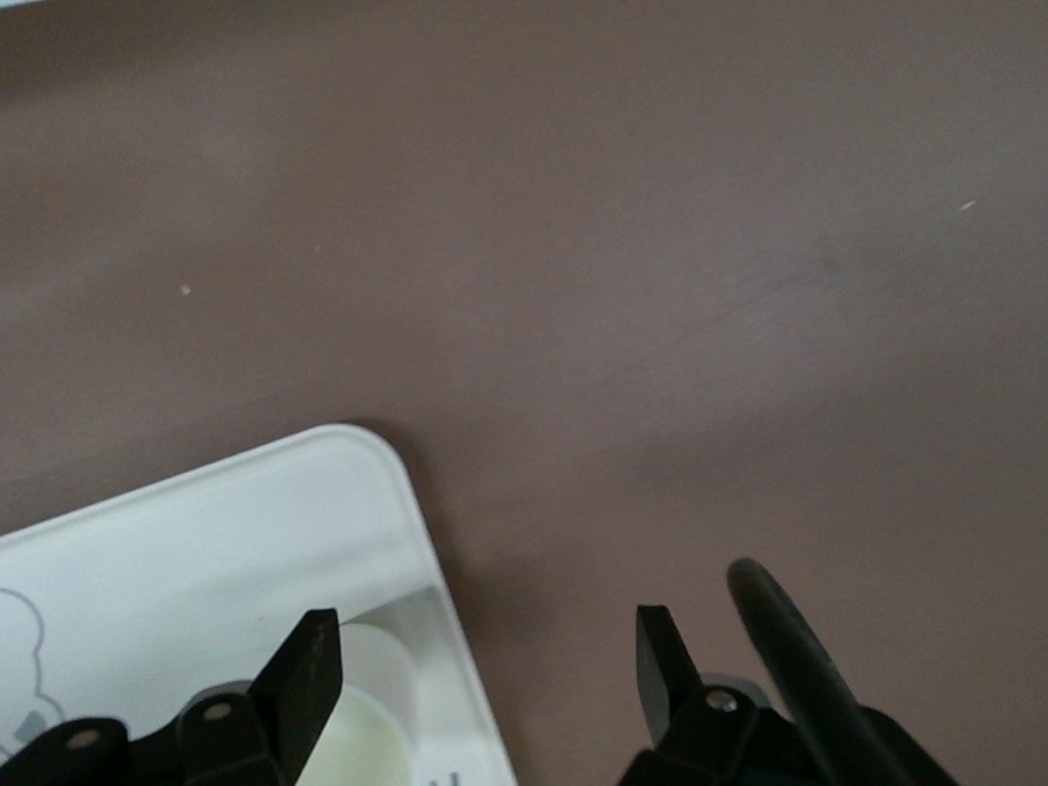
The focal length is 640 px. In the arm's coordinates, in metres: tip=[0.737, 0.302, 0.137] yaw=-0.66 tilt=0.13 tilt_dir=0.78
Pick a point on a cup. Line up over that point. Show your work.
Cup: at (354, 721)
Where the gripper would land: (497, 525)
Error right in the picture ≈ -0.051 m
Error up in the picture ≈ -0.057 m
Picture right, in the arm's axes = (cos(yaw), sin(yaw)) = (cos(-0.66), sin(-0.66)) = (0.790, -0.613)
Picture up, in the arm's axes = (-sin(yaw), cos(yaw)) = (0.613, 0.790)
Move = error right × picture right + error up × picture up = -0.051 × (0.790, -0.613) + (-0.057) × (0.613, 0.790) = (-0.075, -0.014) m
Goal = tip + move = (0.737, 0.302) + (-0.075, -0.014) = (0.662, 0.288) m
Length of the move = √((-0.075)² + (-0.014)²) = 0.076 m
Lined up already (within 0.02 m)? 0.076 ≥ 0.02, so no
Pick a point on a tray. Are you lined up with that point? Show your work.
Tray: at (197, 541)
Where the gripper would land: (497, 525)
Error right in the picture ≈ -0.139 m
Error up in the picture ≈ -0.004 m
Picture right, in the arm's axes = (cos(yaw), sin(yaw)) = (cos(-0.66), sin(-0.66)) = (0.790, -0.613)
Picture up, in the arm's axes = (-sin(yaw), cos(yaw)) = (0.613, 0.790)
Move = error right × picture right + error up × picture up = -0.139 × (0.790, -0.613) + (-0.004) × (0.613, 0.790) = (-0.112, 0.082) m
Goal = tip + move = (0.737, 0.302) + (-0.112, 0.082) = (0.625, 0.384) m
Length of the move = √((-0.112)² + 0.082²) = 0.139 m
Lined up (within 0.02 m)? 0.139 ≥ 0.02, so no
